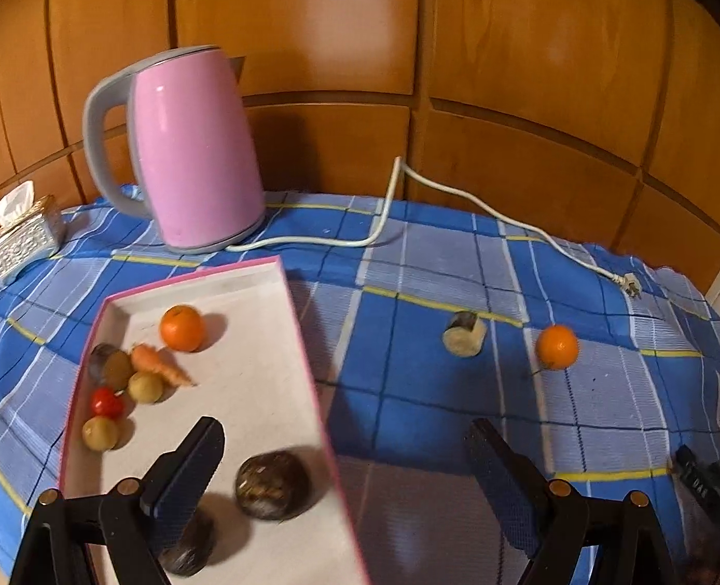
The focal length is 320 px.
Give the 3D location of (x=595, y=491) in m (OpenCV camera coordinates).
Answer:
(0.185, 0.143, 0.157)

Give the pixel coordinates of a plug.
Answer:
(628, 284)

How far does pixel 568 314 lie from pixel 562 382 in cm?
10.4

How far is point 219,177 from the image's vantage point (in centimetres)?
30.6

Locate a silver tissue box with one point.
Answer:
[24,233]

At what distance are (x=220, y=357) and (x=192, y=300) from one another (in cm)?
8.1

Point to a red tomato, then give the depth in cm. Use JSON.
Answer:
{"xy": [106, 402], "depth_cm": 16.8}

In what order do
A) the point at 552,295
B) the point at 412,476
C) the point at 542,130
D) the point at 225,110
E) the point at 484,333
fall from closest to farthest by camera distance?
the point at 412,476 < the point at 484,333 < the point at 225,110 < the point at 552,295 < the point at 542,130

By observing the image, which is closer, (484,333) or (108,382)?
(108,382)

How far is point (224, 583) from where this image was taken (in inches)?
4.24

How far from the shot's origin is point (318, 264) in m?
0.327

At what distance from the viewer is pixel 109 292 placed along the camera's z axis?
0.295 metres

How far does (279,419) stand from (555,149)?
49.4 centimetres

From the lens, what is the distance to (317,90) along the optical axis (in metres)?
0.391

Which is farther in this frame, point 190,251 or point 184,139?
point 190,251

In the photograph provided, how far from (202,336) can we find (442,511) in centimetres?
21.8

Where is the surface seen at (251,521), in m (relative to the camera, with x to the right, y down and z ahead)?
(-0.062, 0.131, 0.141)

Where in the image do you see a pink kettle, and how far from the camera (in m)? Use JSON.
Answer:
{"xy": [195, 150], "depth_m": 0.273}

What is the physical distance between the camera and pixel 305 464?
0.564 feet

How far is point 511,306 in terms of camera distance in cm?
30.7

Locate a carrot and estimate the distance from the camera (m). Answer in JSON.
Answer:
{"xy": [159, 365], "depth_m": 0.203}

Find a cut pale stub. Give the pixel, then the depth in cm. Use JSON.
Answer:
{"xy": [464, 332], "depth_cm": 24.0}

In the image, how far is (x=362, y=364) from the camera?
240 millimetres
